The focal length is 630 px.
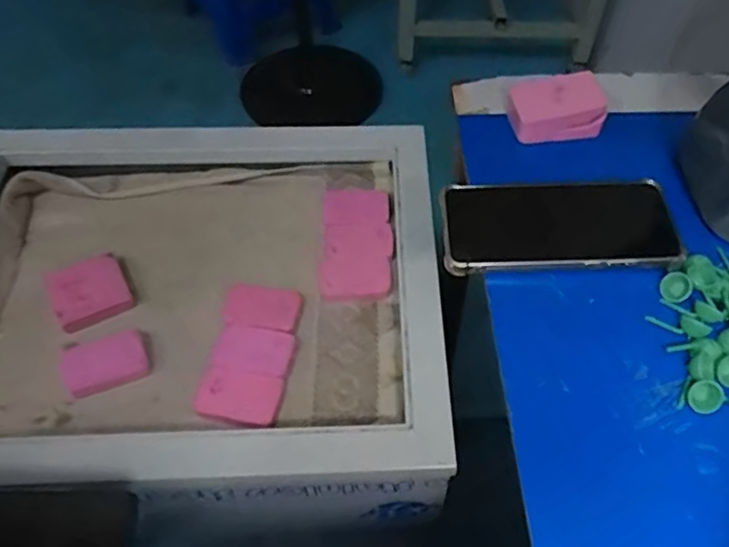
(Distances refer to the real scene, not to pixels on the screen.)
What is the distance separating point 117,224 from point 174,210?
0.218 ft

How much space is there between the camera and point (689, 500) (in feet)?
1.083

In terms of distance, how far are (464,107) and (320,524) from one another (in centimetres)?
41.3

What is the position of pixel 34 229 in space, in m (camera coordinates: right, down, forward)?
(-0.368, -0.050, 0.728)

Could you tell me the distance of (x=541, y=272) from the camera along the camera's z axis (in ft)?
1.382

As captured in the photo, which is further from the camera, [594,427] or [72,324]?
[72,324]

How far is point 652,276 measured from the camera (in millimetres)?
413

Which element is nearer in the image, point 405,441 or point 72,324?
point 405,441

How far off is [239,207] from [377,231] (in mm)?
166

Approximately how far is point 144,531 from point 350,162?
0.431 m

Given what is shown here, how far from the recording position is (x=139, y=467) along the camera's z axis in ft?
1.652

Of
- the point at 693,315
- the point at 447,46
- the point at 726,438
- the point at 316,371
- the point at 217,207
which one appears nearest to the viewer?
the point at 726,438

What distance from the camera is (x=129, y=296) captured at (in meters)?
0.641

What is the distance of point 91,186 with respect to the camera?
29.03 inches

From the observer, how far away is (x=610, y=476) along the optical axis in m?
0.341

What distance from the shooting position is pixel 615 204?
46.4 centimetres

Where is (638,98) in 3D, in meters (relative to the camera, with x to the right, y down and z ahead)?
(0.253, -0.162, 0.562)

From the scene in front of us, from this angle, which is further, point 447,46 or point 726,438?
point 447,46

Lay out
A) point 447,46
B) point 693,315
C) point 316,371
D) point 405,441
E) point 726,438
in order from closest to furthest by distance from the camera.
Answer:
point 726,438 < point 693,315 < point 405,441 < point 316,371 < point 447,46

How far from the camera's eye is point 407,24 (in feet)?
5.389

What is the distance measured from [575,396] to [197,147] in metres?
0.527

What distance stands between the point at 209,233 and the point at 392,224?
0.679 ft

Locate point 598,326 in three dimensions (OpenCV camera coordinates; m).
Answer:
(0.152, 0.034, 0.396)
